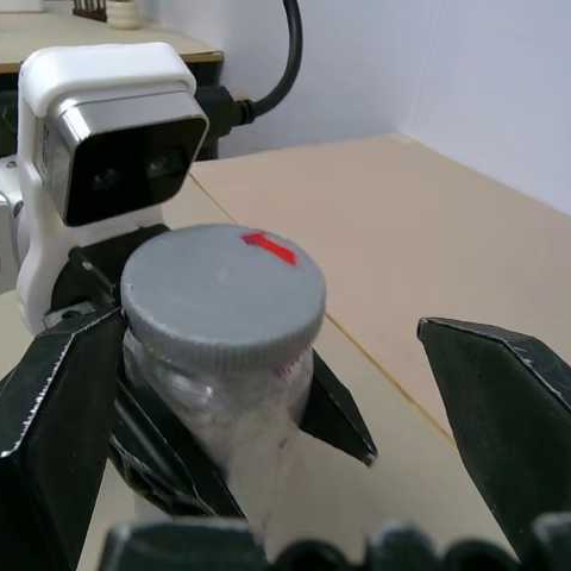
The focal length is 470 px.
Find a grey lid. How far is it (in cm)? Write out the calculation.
Position in the image: (218, 300)
Edges: (121, 299), (324, 299)
Size in pixels = 324 - 121 = 203 px
Physical size ≈ 4.5 cm
Distance = focal length * physical size / size in pixels = 470 * 4.5 / 203 = 10.4 cm
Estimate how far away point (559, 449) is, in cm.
6.3
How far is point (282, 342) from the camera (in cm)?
9.4
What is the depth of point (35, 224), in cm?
14.9
